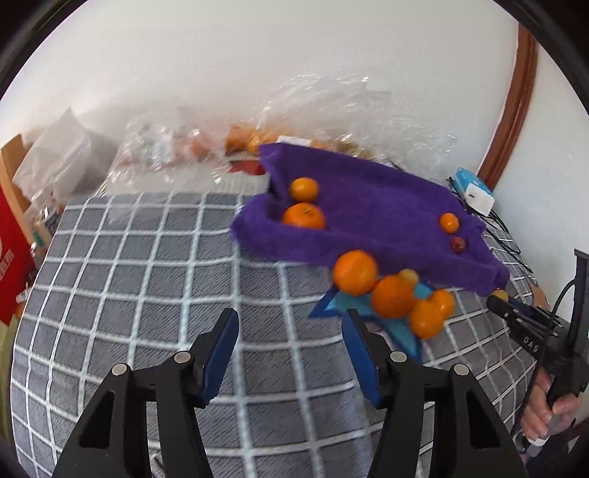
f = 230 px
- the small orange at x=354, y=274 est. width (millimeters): 39
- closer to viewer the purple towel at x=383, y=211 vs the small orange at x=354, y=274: small orange
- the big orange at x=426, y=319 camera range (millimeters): 166
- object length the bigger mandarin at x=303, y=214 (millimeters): 38
